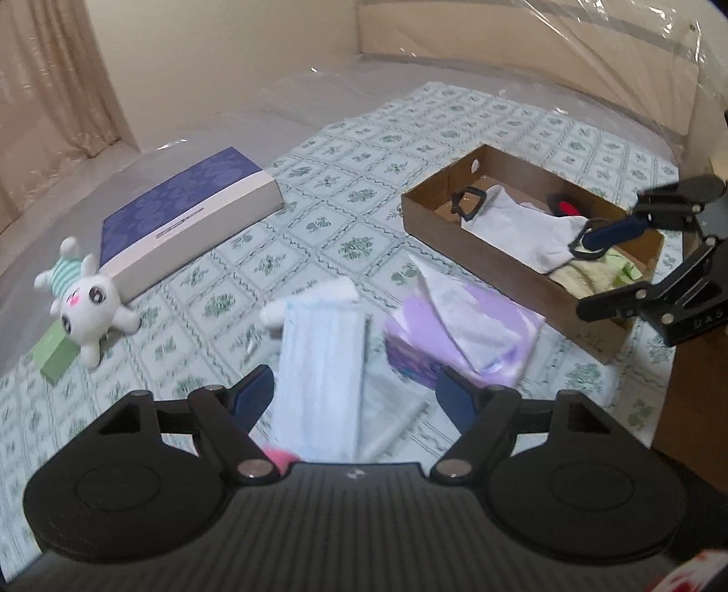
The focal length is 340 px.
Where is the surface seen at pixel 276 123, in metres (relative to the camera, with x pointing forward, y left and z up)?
(0.881, 0.229, 0.476)

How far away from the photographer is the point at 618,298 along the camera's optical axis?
160 mm

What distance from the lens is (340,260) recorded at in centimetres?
47.0

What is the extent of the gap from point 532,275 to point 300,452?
0.301 metres

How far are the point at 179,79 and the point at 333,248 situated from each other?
42.77 inches

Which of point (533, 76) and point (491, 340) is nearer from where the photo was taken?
point (491, 340)

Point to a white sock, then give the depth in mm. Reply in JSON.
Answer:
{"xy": [522, 227], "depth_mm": 398}

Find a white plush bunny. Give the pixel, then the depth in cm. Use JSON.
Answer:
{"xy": [88, 314], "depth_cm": 38.0}

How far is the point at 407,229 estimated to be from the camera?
48.1 cm

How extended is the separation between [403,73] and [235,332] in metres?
1.171

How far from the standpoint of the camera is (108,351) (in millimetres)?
422

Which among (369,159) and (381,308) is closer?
(381,308)

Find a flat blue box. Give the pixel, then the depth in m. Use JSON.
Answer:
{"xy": [181, 222], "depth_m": 0.503}

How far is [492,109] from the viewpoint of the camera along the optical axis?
0.794m

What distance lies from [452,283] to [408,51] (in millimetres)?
1500

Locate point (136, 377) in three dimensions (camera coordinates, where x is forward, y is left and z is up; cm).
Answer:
(38.5, 30.1, -12.1)

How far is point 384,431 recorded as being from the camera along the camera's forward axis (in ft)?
1.016

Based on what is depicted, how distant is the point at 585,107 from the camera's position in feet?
2.616

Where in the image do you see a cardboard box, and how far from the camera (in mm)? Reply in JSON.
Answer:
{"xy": [500, 255], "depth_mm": 354}

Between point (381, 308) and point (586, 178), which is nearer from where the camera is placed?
point (381, 308)

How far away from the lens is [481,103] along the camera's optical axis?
82.5 centimetres
